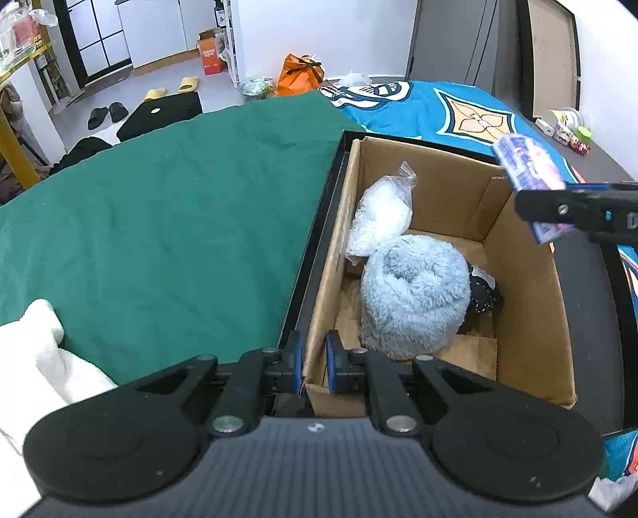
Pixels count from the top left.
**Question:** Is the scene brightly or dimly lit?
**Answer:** The scene is brightly lit.

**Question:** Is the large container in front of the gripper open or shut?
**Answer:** It is open at the top.

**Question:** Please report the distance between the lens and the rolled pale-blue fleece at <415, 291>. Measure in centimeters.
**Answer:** approx. 17.6 cm

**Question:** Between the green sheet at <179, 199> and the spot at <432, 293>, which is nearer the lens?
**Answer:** the spot at <432, 293>

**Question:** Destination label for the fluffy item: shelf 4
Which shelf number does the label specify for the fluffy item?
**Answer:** Shelf 4

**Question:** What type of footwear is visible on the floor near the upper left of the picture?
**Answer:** Pairs of slippers are visible there.

